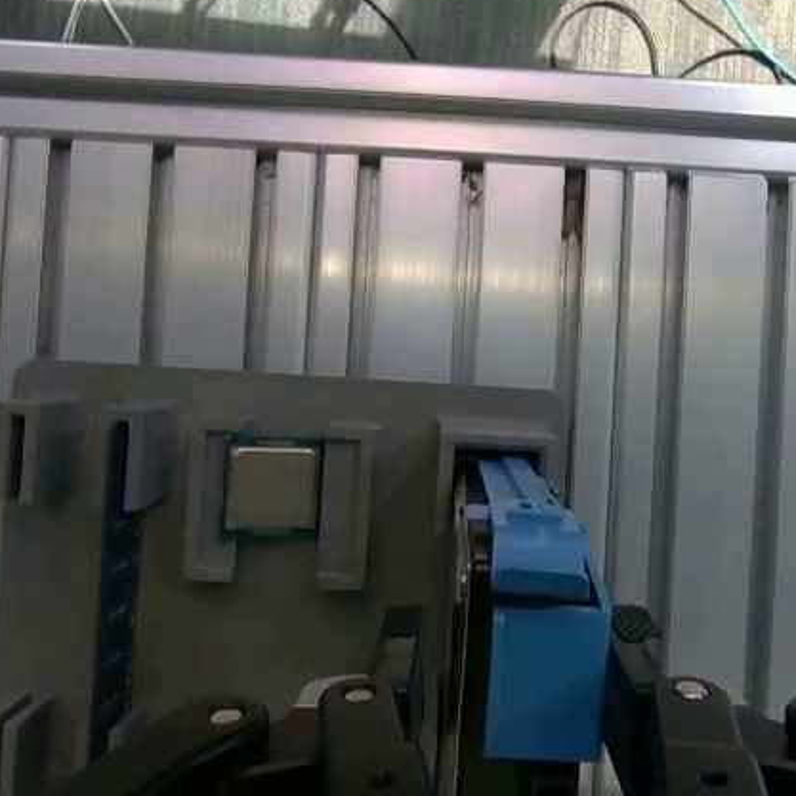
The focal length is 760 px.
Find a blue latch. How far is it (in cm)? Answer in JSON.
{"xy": [550, 596], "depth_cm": 13.3}
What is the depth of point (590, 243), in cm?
29.5
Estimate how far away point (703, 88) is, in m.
0.295
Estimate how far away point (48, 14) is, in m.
1.135
